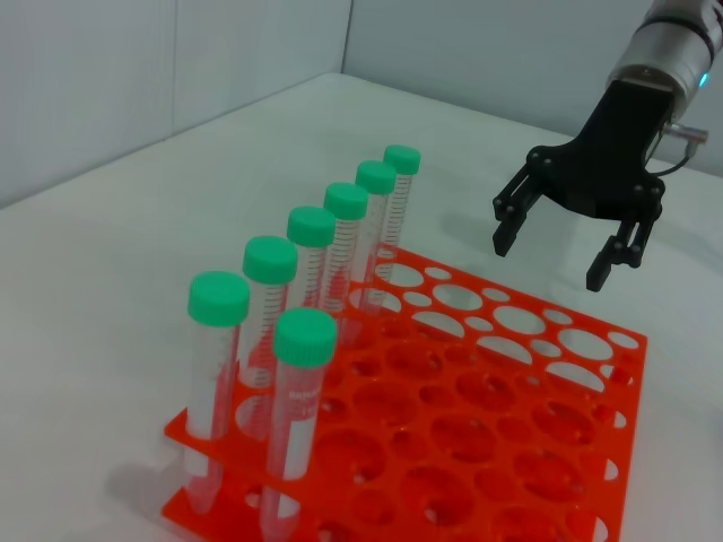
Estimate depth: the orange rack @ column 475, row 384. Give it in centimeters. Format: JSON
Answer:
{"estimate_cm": 32.5}
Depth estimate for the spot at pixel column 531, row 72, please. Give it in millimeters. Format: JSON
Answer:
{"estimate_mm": 851}
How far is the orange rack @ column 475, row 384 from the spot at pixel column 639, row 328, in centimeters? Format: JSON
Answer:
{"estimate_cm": 23.1}
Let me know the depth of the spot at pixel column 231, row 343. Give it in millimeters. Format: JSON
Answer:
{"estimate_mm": 242}
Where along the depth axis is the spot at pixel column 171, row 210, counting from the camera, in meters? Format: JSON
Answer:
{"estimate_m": 0.524}
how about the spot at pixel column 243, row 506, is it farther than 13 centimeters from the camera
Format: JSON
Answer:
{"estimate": true}
